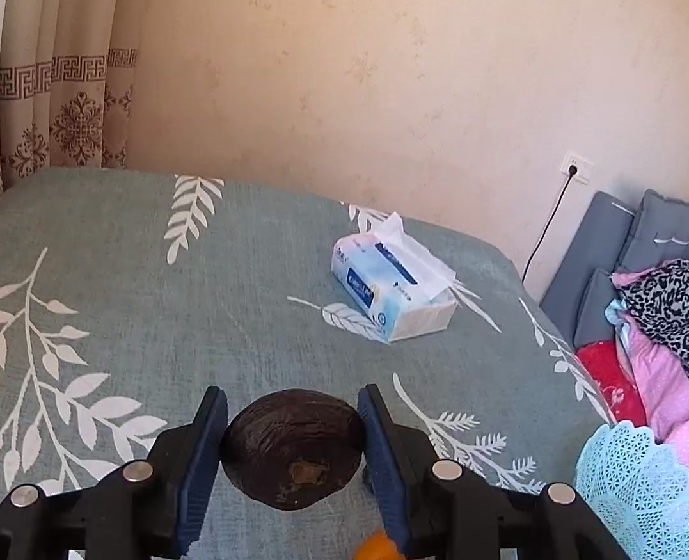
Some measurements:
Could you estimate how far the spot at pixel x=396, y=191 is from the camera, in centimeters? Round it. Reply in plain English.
The range from the camera to the spot at pixel x=396, y=191 is 123 cm.

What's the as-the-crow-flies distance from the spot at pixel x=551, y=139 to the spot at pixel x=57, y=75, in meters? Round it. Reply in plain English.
The distance separating the spot at pixel x=551, y=139 and the spot at pixel x=57, y=75 is roughly 1.46 m.

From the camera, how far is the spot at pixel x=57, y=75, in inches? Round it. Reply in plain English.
The distance between the lens and the spot at pixel x=57, y=75 is 19 in.

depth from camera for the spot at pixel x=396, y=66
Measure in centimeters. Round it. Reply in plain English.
From the lens, the spot at pixel x=396, y=66 is about 101 cm away.

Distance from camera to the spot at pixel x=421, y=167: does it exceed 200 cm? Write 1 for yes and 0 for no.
0

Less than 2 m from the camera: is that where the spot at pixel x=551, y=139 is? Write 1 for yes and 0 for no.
1

